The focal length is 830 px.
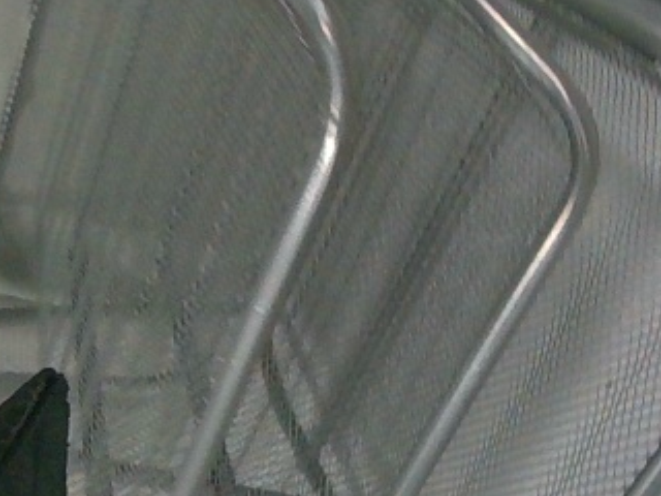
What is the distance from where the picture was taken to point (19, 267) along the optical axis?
466 millimetres

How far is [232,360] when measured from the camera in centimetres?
16.2

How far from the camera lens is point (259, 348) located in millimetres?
161

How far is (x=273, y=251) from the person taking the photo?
0.157m

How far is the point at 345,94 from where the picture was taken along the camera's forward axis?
0.145 m
